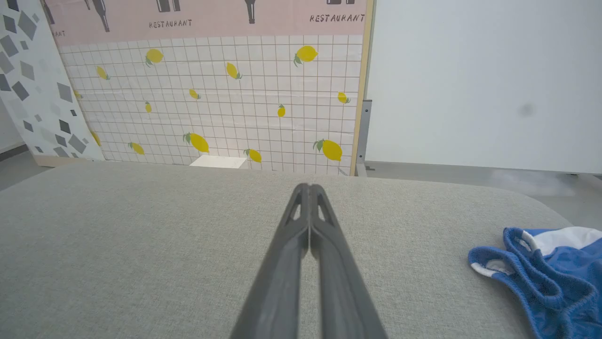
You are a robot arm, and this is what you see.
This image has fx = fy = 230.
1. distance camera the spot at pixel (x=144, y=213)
It's roughly 0.345 metres from the lens.
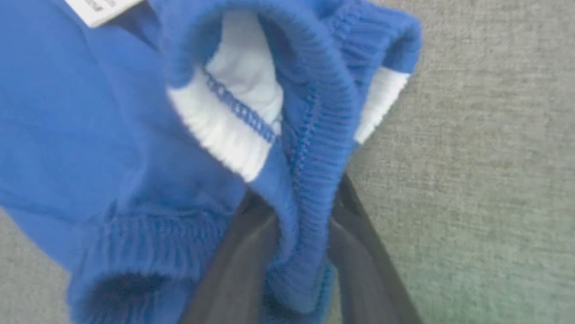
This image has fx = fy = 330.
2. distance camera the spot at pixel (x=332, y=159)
It's roughly 0.079 metres from the lens.
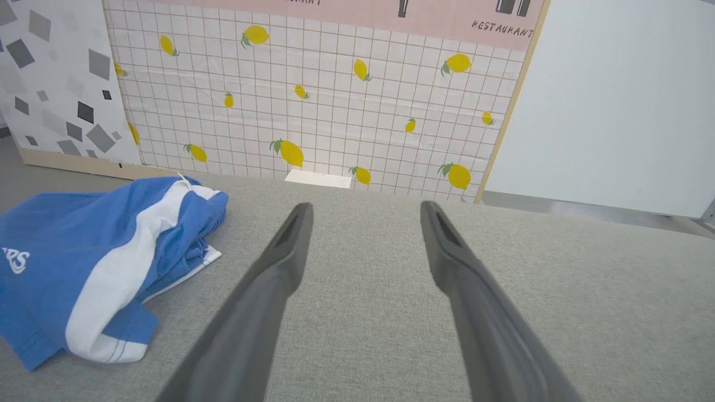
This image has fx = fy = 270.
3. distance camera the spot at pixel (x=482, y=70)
It's roughly 0.784 metres from the lens.
